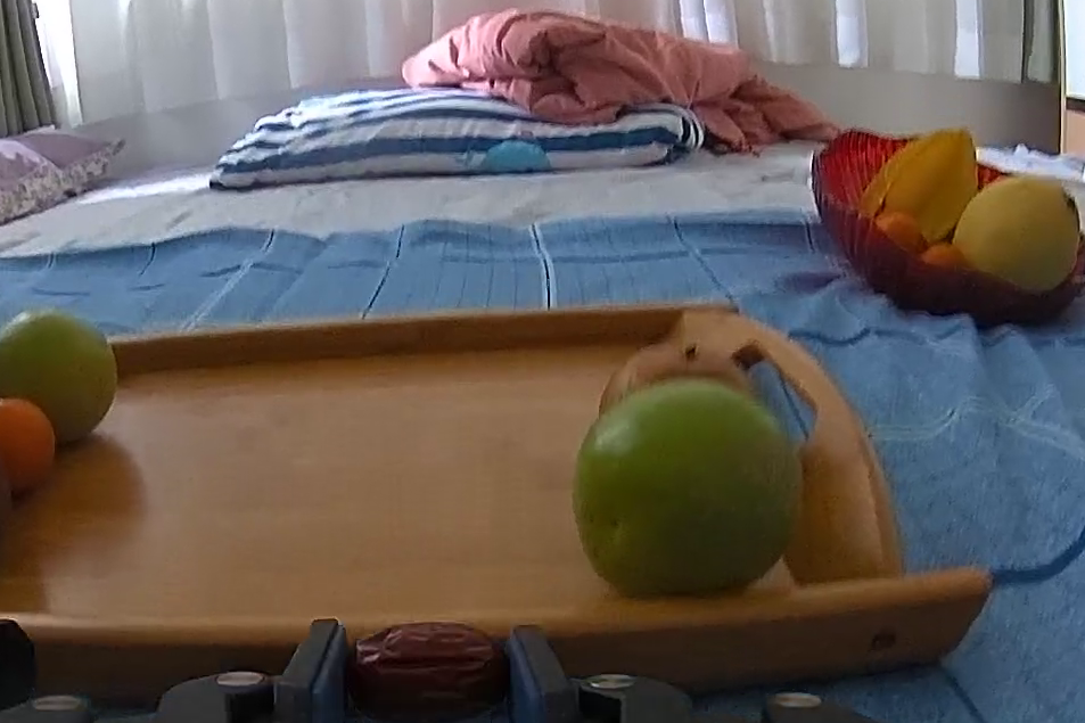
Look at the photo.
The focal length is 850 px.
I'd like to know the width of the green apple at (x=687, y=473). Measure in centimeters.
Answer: 5.8
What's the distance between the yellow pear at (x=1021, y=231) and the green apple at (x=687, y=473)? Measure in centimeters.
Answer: 40.5
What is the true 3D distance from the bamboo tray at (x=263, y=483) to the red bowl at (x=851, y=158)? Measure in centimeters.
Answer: 50.4
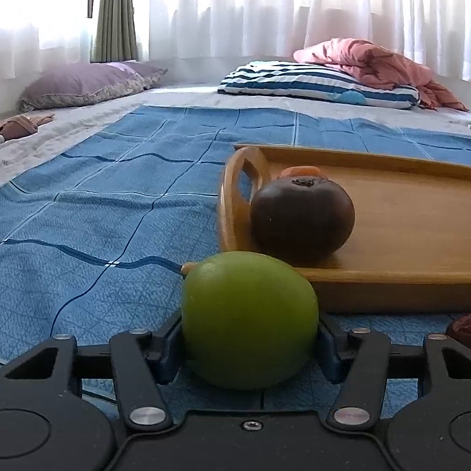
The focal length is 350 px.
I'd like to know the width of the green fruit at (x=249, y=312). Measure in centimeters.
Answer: 4.9
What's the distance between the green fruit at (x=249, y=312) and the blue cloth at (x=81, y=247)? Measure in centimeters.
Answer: 17.6
